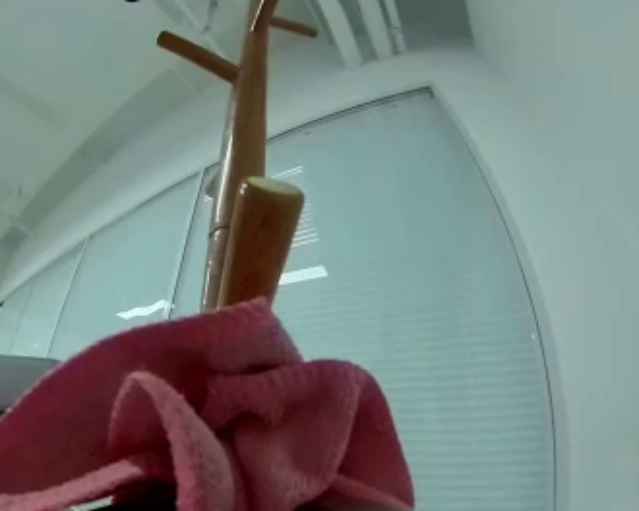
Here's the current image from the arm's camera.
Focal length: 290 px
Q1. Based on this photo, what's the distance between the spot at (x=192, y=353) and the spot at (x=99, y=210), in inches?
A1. about 77 inches

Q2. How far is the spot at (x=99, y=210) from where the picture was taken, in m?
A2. about 1.52 metres

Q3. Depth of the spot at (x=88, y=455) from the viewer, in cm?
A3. about 5 centimetres

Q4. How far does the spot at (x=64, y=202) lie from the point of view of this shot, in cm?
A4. about 192 centimetres

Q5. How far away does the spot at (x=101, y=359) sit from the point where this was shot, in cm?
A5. about 6 centimetres

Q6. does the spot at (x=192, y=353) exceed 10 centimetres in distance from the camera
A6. no

